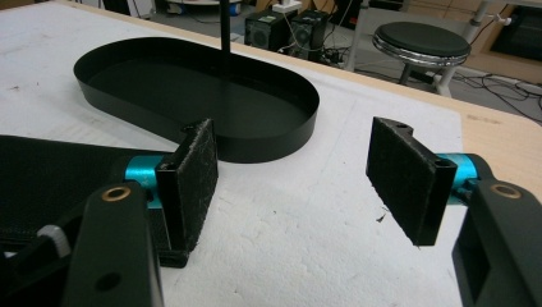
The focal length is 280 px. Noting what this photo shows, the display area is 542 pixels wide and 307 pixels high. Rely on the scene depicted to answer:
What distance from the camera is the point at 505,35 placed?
1.89m

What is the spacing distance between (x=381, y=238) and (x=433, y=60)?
0.88 meters

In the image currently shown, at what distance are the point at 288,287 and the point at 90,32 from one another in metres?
0.53

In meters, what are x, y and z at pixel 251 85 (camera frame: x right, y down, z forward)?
(-0.026, -0.089, 0.366)

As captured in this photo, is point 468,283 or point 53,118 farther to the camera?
point 53,118

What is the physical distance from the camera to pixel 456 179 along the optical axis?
0.08 metres

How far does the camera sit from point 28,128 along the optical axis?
0.27 m

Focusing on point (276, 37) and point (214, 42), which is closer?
point (214, 42)

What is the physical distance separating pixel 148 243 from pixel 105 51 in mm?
393

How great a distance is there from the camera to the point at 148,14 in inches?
92.20

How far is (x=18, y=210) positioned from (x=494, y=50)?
2606 mm

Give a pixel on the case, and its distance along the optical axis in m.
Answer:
(50, 173), 0.205 m

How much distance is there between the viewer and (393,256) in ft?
0.64

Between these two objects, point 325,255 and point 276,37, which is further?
point 276,37

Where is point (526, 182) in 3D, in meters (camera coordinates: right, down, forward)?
(0.264, 0.030, 0.286)

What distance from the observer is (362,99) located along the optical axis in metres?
0.36

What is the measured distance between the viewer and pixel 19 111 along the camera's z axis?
29.4cm

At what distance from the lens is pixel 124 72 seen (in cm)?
37.3
